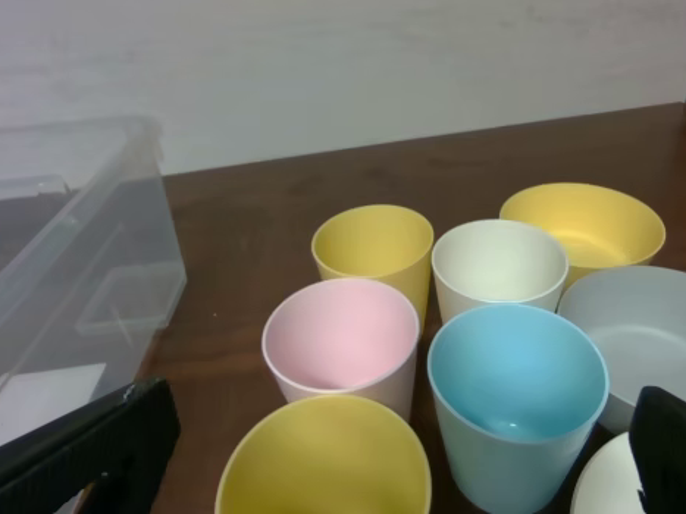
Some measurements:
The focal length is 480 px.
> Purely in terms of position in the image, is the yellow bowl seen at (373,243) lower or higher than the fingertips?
Higher
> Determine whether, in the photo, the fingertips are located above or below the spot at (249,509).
Above
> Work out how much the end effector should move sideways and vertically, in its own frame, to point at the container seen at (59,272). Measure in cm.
Left 17.1 cm, down 3.9 cm
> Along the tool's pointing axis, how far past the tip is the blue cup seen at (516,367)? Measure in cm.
13.1 cm
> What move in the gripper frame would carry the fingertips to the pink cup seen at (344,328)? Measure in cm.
Left 3.1 cm, down 8.5 cm, forward 15.9 cm
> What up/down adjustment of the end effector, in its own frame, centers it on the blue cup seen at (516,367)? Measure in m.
Down 0.091 m
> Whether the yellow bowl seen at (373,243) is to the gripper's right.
Nope
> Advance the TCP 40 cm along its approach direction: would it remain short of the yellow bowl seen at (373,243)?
Nope
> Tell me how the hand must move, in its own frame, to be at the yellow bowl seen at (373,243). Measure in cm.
Left 1.8 cm, down 6.4 cm, forward 23.3 cm
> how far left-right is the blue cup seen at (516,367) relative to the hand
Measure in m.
Right 0.062 m
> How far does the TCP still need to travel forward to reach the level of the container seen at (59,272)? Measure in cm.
13.8 cm
